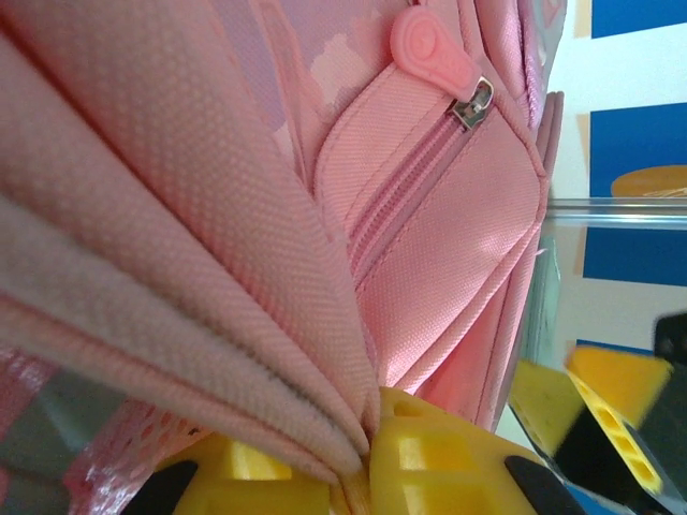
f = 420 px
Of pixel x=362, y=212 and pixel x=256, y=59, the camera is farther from pixel x=362, y=212.
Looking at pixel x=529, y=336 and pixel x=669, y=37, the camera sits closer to pixel x=669, y=37.
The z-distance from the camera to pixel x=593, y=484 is 25 cm.
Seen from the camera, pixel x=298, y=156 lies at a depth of 10 cm.
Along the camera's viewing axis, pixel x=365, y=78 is 11 cm out.
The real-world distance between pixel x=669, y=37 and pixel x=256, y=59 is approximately 51 cm.
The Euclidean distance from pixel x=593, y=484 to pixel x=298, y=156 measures 27 cm.
